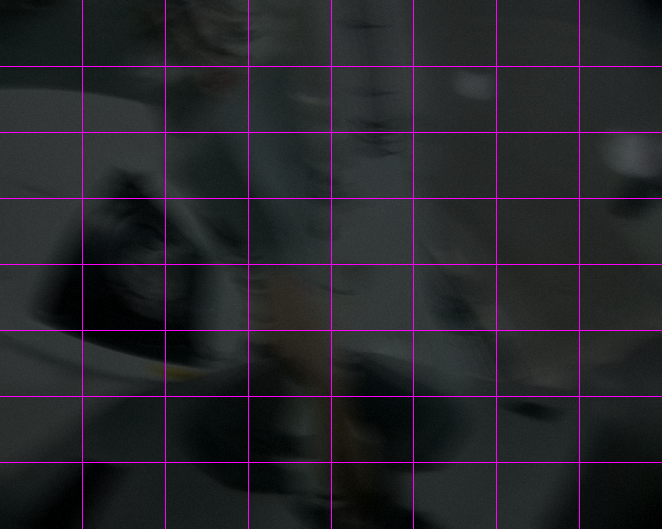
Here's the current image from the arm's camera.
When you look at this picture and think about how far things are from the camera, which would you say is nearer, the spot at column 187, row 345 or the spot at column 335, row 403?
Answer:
the spot at column 335, row 403
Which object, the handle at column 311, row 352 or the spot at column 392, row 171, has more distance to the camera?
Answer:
the spot at column 392, row 171
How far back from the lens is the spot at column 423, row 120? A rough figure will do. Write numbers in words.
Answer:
four hundred thirty-four centimetres
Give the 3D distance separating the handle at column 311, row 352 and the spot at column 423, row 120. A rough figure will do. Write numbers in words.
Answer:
six hundred fifty-three centimetres
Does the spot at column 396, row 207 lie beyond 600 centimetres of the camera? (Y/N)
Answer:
N
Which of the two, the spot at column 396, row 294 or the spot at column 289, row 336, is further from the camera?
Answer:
the spot at column 396, row 294
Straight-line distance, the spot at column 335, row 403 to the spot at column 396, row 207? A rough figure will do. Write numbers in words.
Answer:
three hundred twenty-six centimetres
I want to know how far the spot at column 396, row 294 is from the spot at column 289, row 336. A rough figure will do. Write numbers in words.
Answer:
two hundred twenty-four centimetres
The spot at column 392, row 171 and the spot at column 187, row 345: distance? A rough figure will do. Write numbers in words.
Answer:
four hundred thirty-nine centimetres
